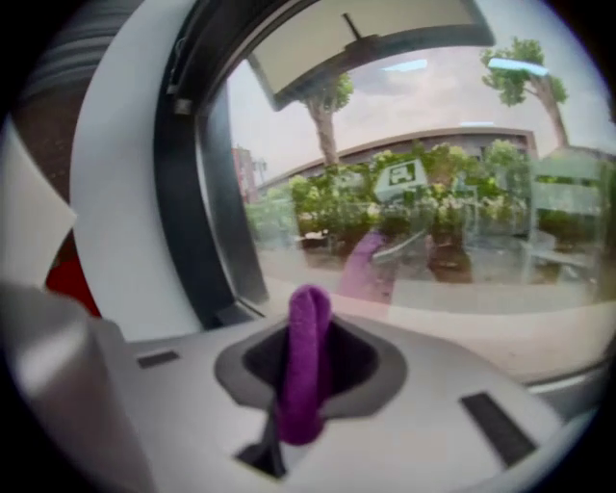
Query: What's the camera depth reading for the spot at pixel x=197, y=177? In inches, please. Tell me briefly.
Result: Approximately 12.3 inches.
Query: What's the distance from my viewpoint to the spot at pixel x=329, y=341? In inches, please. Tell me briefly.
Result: The camera is 3.5 inches from the spot at pixel x=329, y=341.
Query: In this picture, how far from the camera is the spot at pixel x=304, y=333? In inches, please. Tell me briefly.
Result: I'd say 3.1 inches.
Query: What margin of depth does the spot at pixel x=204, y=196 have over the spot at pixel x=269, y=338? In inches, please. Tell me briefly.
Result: That's about 10.2 inches.
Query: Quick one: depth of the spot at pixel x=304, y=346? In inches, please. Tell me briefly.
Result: Its depth is about 3.0 inches.
